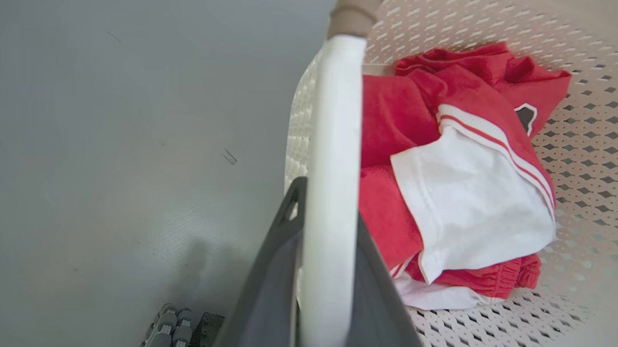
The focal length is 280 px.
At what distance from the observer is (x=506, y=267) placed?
0.636 feet

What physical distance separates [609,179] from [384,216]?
0.192m

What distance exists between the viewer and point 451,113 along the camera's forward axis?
0.160m

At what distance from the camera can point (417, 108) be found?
16.8 cm

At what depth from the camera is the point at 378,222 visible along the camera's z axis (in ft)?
0.543

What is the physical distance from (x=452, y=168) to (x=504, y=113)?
5.5 centimetres

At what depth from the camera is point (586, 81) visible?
199mm

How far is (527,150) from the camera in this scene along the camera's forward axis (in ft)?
0.608

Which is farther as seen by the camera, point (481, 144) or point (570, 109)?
point (570, 109)

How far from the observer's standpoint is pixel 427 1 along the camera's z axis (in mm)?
148

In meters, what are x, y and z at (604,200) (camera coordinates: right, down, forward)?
(0.234, 0.022, 0.209)

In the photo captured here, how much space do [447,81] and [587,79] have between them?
0.409 ft

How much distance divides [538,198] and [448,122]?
96 millimetres

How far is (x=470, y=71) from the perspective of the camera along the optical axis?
0.185 meters

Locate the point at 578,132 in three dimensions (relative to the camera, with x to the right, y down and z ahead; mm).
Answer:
(219, -33, 215)

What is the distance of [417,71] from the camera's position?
0.183 metres

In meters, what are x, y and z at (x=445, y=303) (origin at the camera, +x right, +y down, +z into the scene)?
(0.100, 0.096, 0.202)

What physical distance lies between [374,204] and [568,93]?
19.4 cm

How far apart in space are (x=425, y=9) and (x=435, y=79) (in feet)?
0.137
